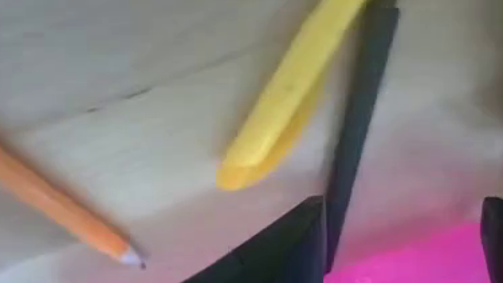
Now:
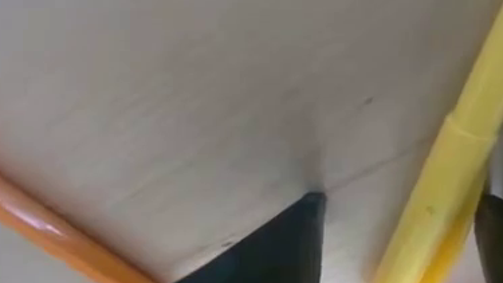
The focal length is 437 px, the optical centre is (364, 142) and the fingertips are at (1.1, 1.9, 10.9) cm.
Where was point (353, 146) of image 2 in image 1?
[226, 32]
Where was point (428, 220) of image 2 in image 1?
[284, 97]
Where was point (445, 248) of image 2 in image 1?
[289, 125]
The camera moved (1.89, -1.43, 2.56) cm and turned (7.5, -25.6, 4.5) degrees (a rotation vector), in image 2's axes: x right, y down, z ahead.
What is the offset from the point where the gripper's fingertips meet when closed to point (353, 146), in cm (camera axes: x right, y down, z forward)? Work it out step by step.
Same point in image 1: (226, 32)
Lens distortion: small
With the camera's turn undone = (226, 32) rotated by (-7.5, 25.6, -4.5) degrees = (421, 98)
Shift in x = 421 - 353 = 68 px
Pixels from centre = 421 - 364 = 57 px
Depth = (focal length * move right - pixels from centre * move ahead) / shift = (437 * 1.89 - 57 * 2.56) / 68 = (825.93 - 145.92) / 68 = 680.01 / 68 = 10.0 cm
Right of the camera = (x - centre x) * depth / focal length = (353 - 364) * 10.0 / 437 = -0.3 cm
Down from the camera = (y - centre y) * depth / focal length = (146 - 142) * 10.0 / 437 = 0.1 cm
From the fingertips = (right, down, depth) - fingertips = (-0.3, 0.1, 10.0) - (1.1, 1.9, 10.9) = (-1.4, -1.8, -0.9) cm
Would the fingertips close on that exact spot? no
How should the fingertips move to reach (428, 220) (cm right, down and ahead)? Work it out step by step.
Same point in image 1: (284, 97)
Lens distortion: small
With the camera's turn undone = (284, 97) rotated by (-7.5, 25.6, -4.5) degrees = (482, 154)
Shift in y = 154 - 220 = -66 px
Pixels from centre = 154 - 142 = 12 px
Depth = (focal length * move down - pixels from centre * move ahead) / shift = (437 * (-1.43) - 12 * 2.56) / (-66) = (-624.91 - 30.72) / (-66) = -655.63 / (-66) = 9.9 cm
Right of the camera = (x - centre x) * depth / focal length = (428 - 364) * 9.9 / 437 = 1.4 cm
Down from the camera = (y - centre y) * depth / focal length = (220 - 142) * 9.9 / 437 = 1.8 cm
From the fingertips = (right, down, depth) - fingertips = (1.4, 1.8, 9.9) - (1.1, 1.9, 10.9) = (0.3, -0.1, -1.0) cm
Would the fingertips close on that exact spot? yes
